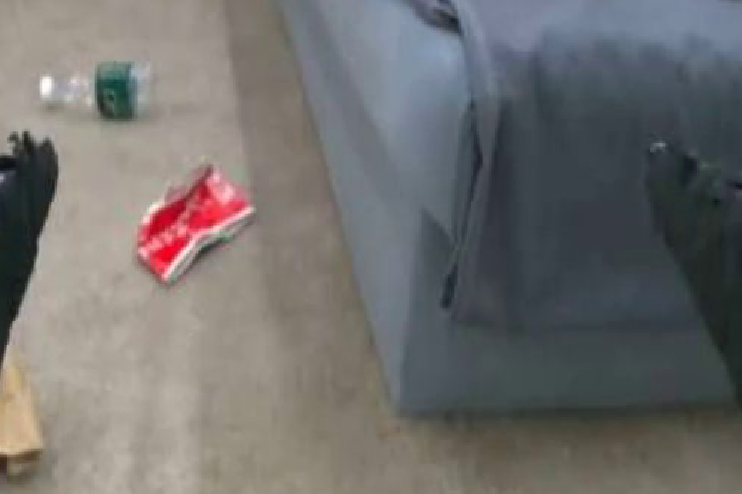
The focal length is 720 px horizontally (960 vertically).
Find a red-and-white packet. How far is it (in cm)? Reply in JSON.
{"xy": [201, 213], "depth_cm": 92.7}
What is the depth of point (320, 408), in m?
0.725
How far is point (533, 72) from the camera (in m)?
0.537
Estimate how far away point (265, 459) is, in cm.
67.2
